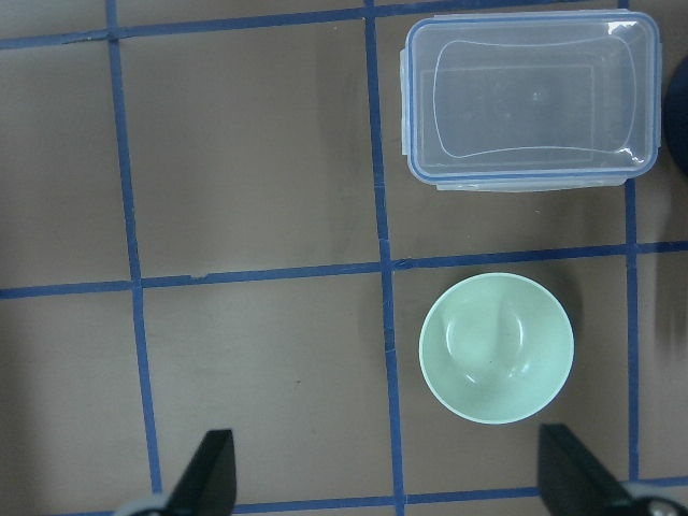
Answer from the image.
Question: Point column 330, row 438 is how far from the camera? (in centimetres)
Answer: ~50.3 centimetres

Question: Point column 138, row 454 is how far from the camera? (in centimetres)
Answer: ~50.7 centimetres

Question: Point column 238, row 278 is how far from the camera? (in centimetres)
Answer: ~49.0 centimetres

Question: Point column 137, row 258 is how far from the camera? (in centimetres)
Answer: ~49.0 centimetres

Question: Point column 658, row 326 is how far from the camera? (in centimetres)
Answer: ~48.9 centimetres

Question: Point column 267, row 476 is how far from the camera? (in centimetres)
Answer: ~50.7 centimetres

